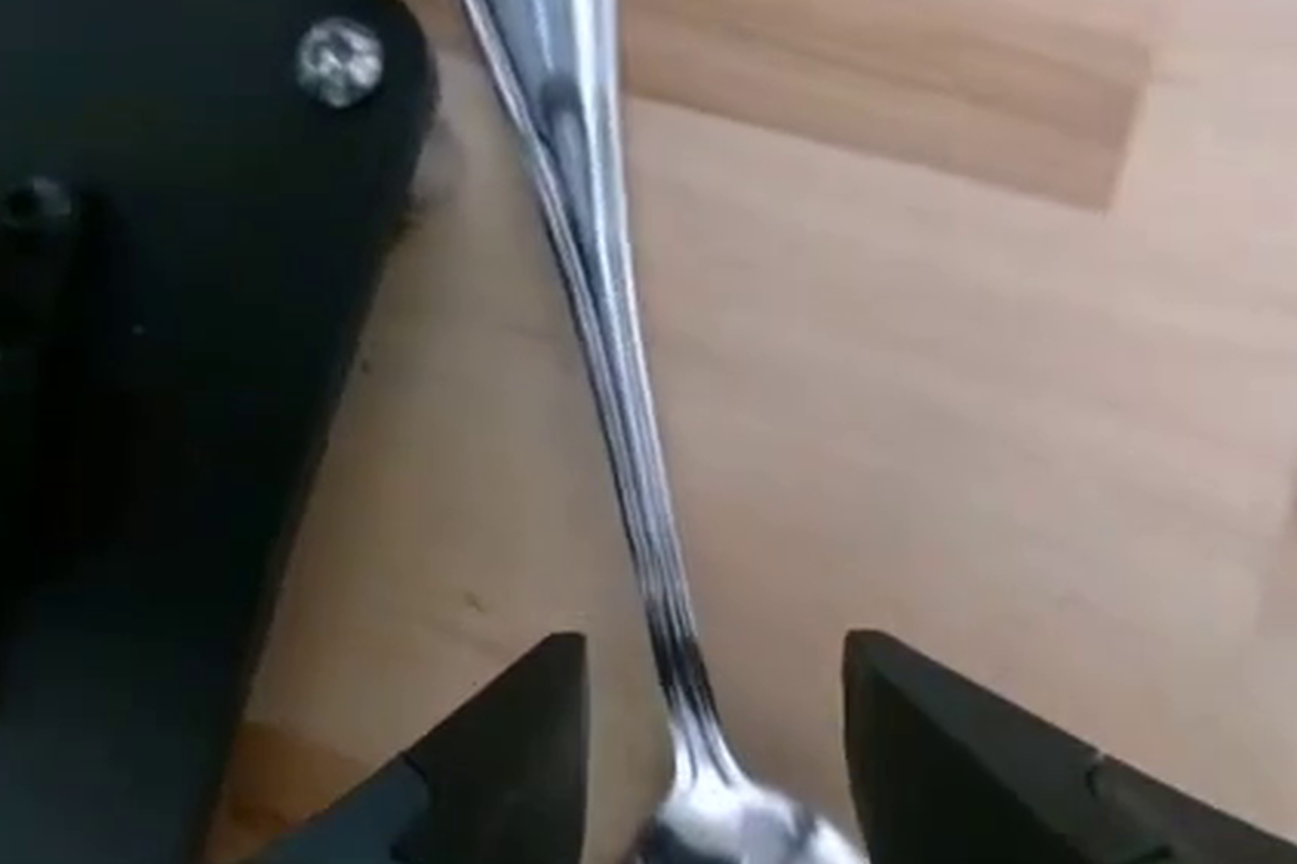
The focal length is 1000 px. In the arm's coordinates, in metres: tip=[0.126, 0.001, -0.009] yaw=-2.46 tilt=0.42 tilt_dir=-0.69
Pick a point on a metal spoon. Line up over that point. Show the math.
Metal spoon: at (625, 471)
Where the gripper would land: (724, 670)
Offset right in the picture ≈ -0.012 m
Offset up in the picture ≈ 0.024 m
Picture right, in the arm's axes = (cos(yaw), sin(yaw)) = (cos(-2.46), sin(-2.46)) = (-0.777, -0.630)
Picture up, in the arm's axes = (-sin(yaw), cos(yaw)) = (0.630, -0.777)
Move = offset right × picture right + offset up × picture up = -0.012 × (-0.777, -0.630) + 0.024 × (0.630, -0.777) = (0.024, -0.011) m
Target = tip + move = (0.126, 0.001) + (0.024, -0.011) = (0.150, -0.010) m
Length of the move = √(0.024² + (-0.011)²) = 0.026 m
Lined up before moving (within 0.02 m)? 0.026 ≥ 0.02, so no
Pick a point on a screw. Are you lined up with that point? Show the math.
Screw: at (41, 207)
Where the gripper would land: (724, 670)
Offset right in the picture ≈ -0.075 m
Offset up in the picture ≈ 0.052 m
Picture right, in the arm's axes = (cos(yaw), sin(yaw)) = (cos(-2.46), sin(-2.46)) = (-0.777, -0.630)
Picture up, in the arm's axes = (-sin(yaw), cos(yaw)) = (0.630, -0.777)
Move = offset right × picture right + offset up × picture up = -0.075 × (-0.777, -0.630) + 0.052 × (0.630, -0.777) = (0.091, 0.007) m
Target = tip + move = (0.126, 0.001) + (0.091, 0.007) = (0.217, 0.008) m
Length of the move = √(0.091² + 0.007²) = 0.091 m
Lined up (within 0.02 m)? 0.091 ≥ 0.02, so no
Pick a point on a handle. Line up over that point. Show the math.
Handle: at (548, 133)
Where the gripper would land: (724, 670)
Offset right in the picture ≈ -0.022 m
Offset up in the picture ≈ 0.068 m
Picture right, in the arm's axes = (cos(yaw), sin(yaw)) = (cos(-2.46), sin(-2.46)) = (-0.777, -0.630)
Picture up, in the arm's axes = (-sin(yaw), cos(yaw)) = (0.630, -0.777)
Move = offset right × picture right + offset up × picture up = -0.022 × (-0.777, -0.630) + 0.068 × (0.630, -0.777) = (0.060, -0.039) m
Target = tip + move = (0.126, 0.001) + (0.060, -0.039) = (0.186, -0.038) m
Length of the move = √(0.060² + (-0.039)²) = 0.072 m
Lined up before moving (within 0.02 m)? 0.072 ≥ 0.02, so no
